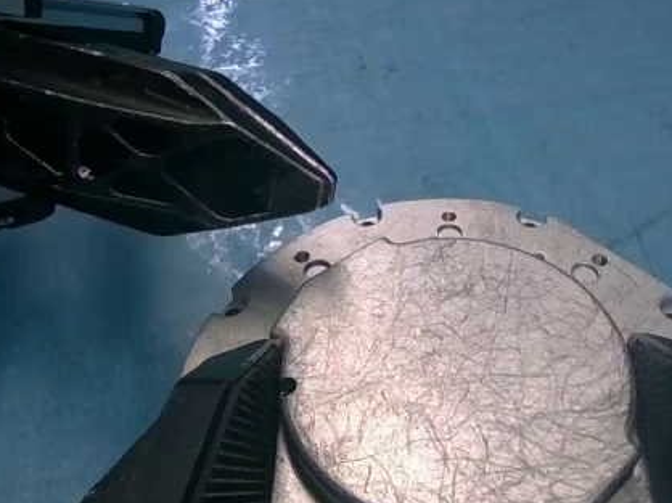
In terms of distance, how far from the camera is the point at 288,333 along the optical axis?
0.108 metres

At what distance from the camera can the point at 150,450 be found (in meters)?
0.072

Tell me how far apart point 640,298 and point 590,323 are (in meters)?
0.016

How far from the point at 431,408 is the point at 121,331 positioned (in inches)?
3.89

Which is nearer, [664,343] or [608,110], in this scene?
[664,343]

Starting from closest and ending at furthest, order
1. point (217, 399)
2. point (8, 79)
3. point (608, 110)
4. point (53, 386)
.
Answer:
point (217, 399)
point (8, 79)
point (53, 386)
point (608, 110)

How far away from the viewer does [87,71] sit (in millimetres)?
112

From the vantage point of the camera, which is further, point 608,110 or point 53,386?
point 608,110

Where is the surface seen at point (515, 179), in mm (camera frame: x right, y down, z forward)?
(59, -23, 204)

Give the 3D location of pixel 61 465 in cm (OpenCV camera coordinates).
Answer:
(-5.9, 4.7, 14.0)

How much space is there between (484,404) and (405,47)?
0.654ft

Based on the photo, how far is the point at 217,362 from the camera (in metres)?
0.091

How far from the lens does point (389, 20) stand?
0.908ft

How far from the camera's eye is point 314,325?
108 millimetres

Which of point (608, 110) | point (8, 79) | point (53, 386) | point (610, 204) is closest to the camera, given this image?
point (8, 79)

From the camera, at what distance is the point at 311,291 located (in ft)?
0.377

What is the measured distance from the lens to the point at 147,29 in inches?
6.88

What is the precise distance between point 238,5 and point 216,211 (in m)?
0.197

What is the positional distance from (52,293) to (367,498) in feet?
0.400

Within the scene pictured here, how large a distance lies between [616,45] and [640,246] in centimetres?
12.0

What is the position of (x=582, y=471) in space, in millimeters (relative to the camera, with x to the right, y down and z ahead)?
(35, 31, 85)

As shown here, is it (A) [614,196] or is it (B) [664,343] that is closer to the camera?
(B) [664,343]

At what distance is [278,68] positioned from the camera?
251 mm
